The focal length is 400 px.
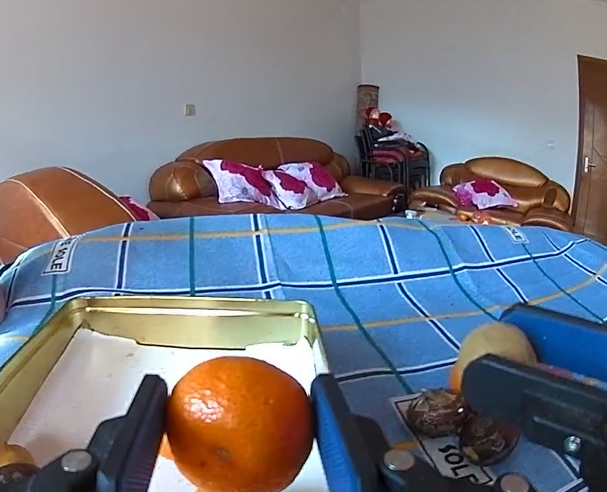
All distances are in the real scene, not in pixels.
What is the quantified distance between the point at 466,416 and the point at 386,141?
13.268 ft

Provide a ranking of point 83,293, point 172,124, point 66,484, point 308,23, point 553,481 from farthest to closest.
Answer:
point 308,23
point 172,124
point 83,293
point 553,481
point 66,484

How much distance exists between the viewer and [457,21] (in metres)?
3.732

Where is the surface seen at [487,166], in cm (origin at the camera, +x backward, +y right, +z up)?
(-363.1, 185.0, 81.4)

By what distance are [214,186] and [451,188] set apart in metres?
2.298

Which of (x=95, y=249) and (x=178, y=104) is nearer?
(x=95, y=249)

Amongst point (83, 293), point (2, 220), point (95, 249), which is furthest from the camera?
point (2, 220)

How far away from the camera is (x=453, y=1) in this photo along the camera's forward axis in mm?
3684

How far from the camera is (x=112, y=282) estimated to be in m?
0.386

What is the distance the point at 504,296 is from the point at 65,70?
8.497 ft

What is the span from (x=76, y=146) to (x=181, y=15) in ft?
4.296

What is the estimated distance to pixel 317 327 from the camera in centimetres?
26.1

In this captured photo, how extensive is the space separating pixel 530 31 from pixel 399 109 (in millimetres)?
1873

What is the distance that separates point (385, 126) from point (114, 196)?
3.472m

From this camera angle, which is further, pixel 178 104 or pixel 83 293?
pixel 178 104

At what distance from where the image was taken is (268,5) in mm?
3225

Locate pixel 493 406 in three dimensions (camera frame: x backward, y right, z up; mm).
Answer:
(-98, 56, -43)

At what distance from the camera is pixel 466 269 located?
0.479m

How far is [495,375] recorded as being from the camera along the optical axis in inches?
3.80

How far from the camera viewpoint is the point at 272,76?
343.2 cm

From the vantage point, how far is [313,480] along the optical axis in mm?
186

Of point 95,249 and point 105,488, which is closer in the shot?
point 105,488

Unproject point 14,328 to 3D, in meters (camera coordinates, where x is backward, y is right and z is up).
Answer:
(-0.310, -0.280, -0.077)
